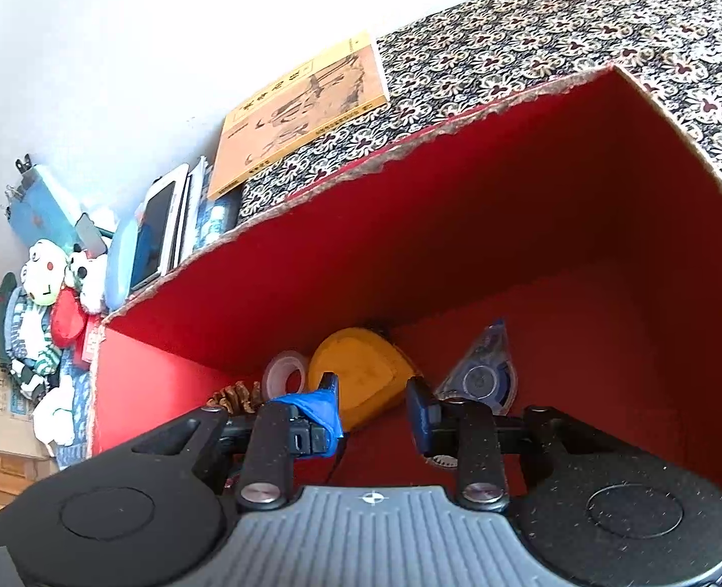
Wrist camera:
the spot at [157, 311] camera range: 7.3 in
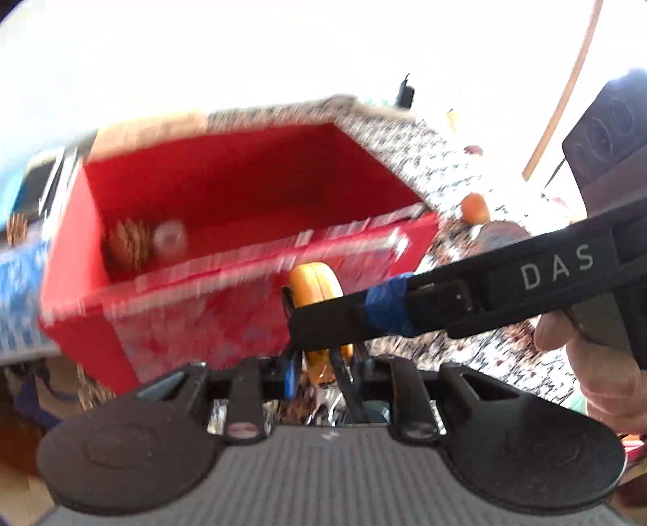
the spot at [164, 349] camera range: 6.8 in
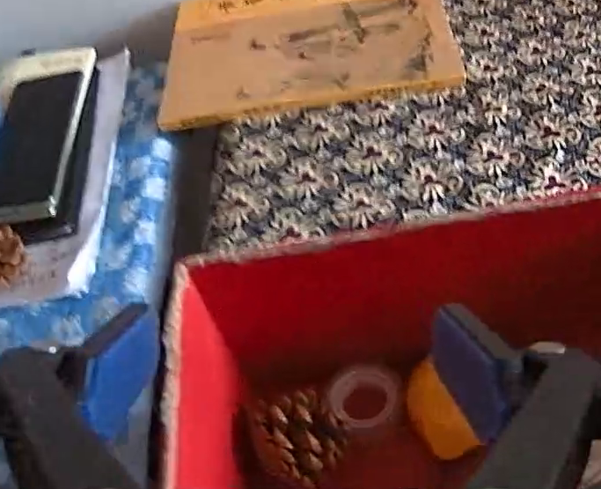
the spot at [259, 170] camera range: 18.5 in
